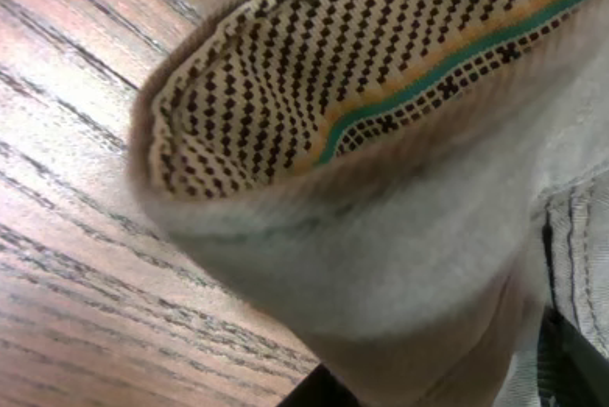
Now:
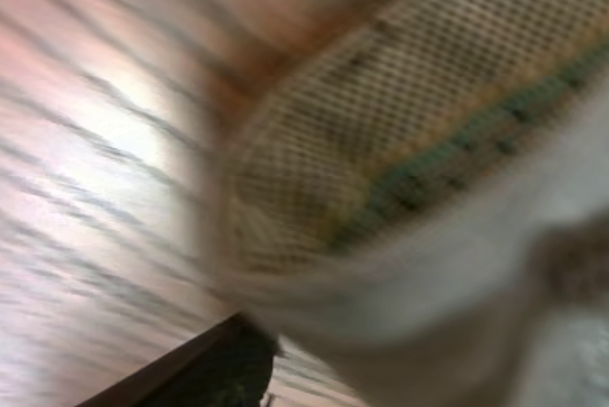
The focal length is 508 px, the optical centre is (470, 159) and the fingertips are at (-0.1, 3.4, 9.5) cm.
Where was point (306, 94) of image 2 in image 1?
[254, 12]
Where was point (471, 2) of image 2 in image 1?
out of view
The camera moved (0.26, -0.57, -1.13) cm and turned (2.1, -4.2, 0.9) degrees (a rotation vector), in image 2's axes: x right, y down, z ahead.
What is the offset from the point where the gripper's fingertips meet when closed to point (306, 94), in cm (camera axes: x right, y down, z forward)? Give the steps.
Match in image 1: (254, 12)
Lens distortion: small
Corrected for the turn = (254, 12) rotated by (-2.1, 4.2, -0.9) degrees = (297, 39)
Disparity in y = 39 − 94 = -55 px
Pixels from centre = 39 − 159 = -120 px
Depth = (focal length × move down − pixels from centre × move ahead) ÷ disparity = (508 × (-0.57) − (-120) × (-1.13)) ÷ (-55) = (-289.56 − 135.6) ÷ (-55) = -425.16 ÷ (-55) = 7.7 cm
Right of the camera = (x − centre x) × depth ÷ focal length = (306 − 470) × 7.7 ÷ 508 = -2.5 cm
Down from the camera = (y − centre y) × depth ÷ focal length = (94 − 159) × 7.7 ÷ 508 = -1.0 cm
From the fingertips = (right, down, depth) − fingertips = (-2.5, -1.0, 7.7) − (-0.1, 3.4, 9.5) = (-2.4, -4.4, -1.8) cm
Would the fingertips close on that exact spot? no
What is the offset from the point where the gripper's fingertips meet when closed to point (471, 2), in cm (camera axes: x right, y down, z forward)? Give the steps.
Match in image 1: out of view, so can't triangulate
Estimated depth ≈ 7.6 cm
Right of the camera = (x − centre x) × depth ÷ focal length = (471 − 470) × 7.6 ÷ 508 = 0.0 cm
Down from the camera = (y − centre y) × depth ÷ focal length = (2 − 159) × 7.6 ÷ 508 = -2.3 cm
From the fingertips = (right, down, depth) − fingertips = (0.0, -2.3, 7.6) − (-0.1, 3.4, 9.5) = (0.1, -5.7, -1.9) cm
Would the fingertips close on that exact spot? no
